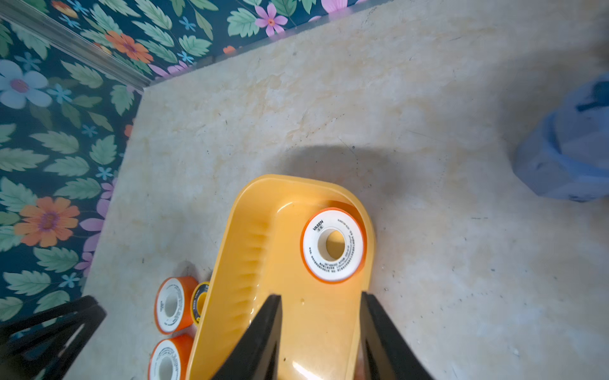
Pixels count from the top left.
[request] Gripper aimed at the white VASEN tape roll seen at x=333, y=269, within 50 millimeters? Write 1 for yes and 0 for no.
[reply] 0
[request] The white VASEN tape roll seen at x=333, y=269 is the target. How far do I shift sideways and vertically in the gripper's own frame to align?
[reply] right 2.0 centimeters, then down 7.4 centimeters
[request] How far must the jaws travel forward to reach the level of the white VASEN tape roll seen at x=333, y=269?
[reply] 9.0 centimeters
